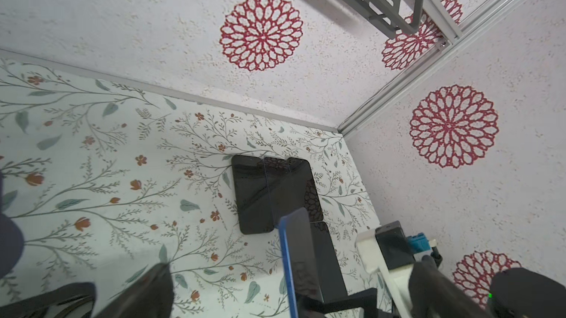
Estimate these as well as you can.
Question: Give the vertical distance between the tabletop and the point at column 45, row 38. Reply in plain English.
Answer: Its height is 0.015 meters.

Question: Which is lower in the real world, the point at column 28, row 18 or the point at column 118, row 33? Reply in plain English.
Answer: It's the point at column 28, row 18.

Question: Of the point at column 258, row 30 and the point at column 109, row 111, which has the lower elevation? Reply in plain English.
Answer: It's the point at column 109, row 111.

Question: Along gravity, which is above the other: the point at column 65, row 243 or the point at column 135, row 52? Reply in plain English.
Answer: It's the point at column 135, row 52.

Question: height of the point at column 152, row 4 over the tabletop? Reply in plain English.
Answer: It's 0.129 meters up.

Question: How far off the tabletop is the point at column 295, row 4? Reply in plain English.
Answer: It's 0.241 meters up.

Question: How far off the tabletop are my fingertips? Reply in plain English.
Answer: The drop is 0.304 meters.

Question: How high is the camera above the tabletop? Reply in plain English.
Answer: The camera is at 0.386 meters.

